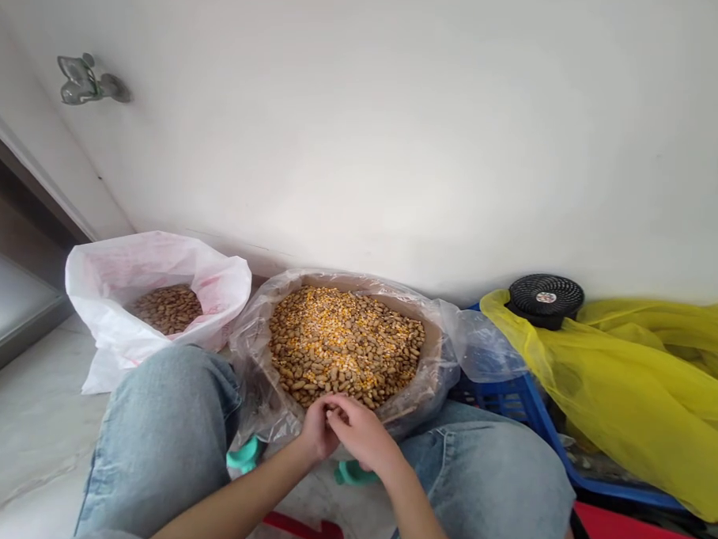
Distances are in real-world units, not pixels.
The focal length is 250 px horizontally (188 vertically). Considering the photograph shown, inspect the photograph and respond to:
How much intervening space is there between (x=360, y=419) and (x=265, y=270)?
0.62 m

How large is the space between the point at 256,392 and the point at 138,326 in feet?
0.91

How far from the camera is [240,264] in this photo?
25.36 inches

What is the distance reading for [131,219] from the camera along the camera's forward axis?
2.131 ft

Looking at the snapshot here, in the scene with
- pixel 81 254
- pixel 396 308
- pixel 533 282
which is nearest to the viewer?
pixel 81 254

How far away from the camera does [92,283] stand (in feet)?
1.42

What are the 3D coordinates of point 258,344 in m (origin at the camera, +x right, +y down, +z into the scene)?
(-0.214, 0.213, 0.515)

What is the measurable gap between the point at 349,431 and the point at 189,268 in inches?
25.04

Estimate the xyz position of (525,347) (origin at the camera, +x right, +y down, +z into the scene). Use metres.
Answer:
(0.324, 0.204, 0.545)

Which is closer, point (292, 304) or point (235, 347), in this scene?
point (235, 347)

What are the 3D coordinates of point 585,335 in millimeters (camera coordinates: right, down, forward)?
(503, 198, 636)

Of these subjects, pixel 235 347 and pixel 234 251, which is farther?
pixel 234 251

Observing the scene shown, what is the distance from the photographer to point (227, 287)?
24.11 inches

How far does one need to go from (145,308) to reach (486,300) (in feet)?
3.20

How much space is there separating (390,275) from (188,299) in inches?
25.60

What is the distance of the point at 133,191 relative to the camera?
1.862 ft

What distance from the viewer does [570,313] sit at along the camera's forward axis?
2.249 feet

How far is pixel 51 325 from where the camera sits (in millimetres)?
616

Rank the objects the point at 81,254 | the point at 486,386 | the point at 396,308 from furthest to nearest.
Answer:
1. the point at 396,308
2. the point at 486,386
3. the point at 81,254

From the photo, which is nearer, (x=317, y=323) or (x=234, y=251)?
(x=317, y=323)

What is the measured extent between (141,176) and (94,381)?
696mm

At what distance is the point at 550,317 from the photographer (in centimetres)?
68.2

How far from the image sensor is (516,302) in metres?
0.69
